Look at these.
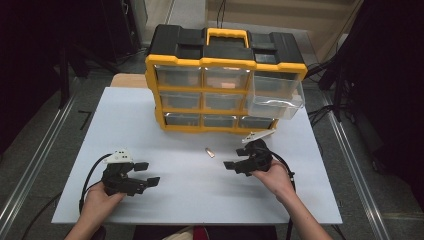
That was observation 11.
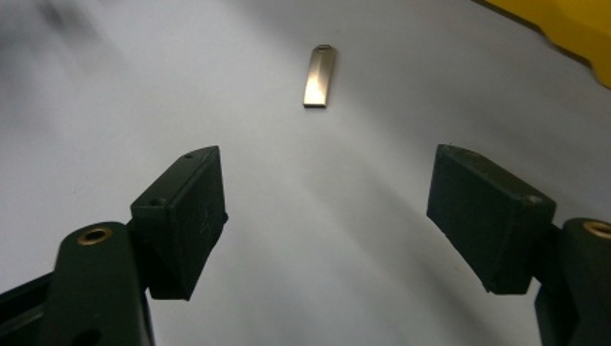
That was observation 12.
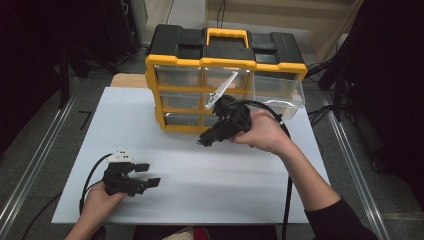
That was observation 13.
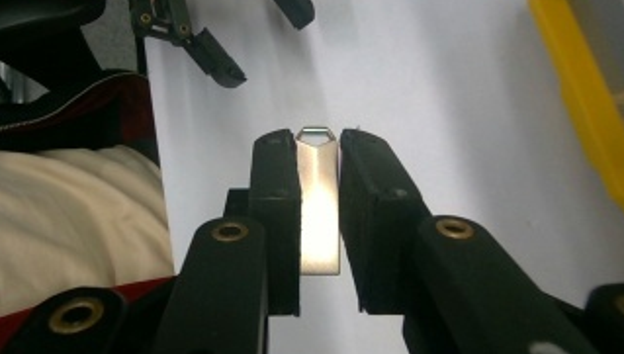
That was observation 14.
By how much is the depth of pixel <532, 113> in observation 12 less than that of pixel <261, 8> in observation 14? 21.9 centimeters
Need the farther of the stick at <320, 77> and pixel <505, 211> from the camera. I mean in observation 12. The stick at <320, 77>
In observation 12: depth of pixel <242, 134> 17.0 centimeters
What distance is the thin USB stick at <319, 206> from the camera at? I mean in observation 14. 9.7 centimeters
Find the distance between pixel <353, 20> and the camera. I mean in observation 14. 33.5 centimeters
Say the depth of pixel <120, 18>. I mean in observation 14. 119.0 centimeters
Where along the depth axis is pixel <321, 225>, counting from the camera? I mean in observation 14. 9.6 centimeters
